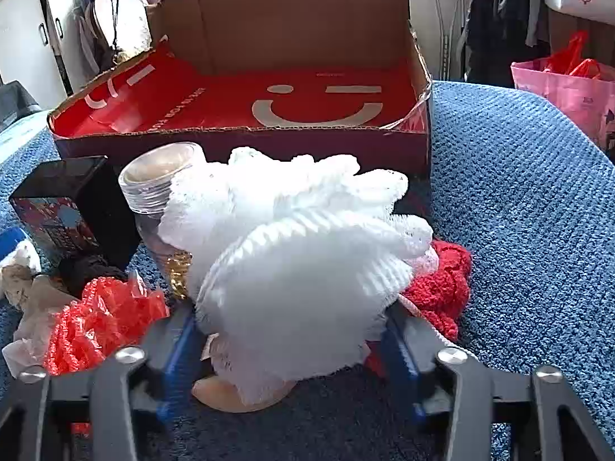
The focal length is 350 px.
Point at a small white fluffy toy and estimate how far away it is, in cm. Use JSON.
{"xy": [301, 255], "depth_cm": 9.1}
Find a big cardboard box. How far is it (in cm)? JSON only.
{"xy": [286, 65], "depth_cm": 46.3}
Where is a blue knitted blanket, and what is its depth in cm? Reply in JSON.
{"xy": [576, 286], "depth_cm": 14.1}
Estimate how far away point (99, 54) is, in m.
1.60
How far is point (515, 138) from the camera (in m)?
0.26
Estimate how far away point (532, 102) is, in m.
0.33
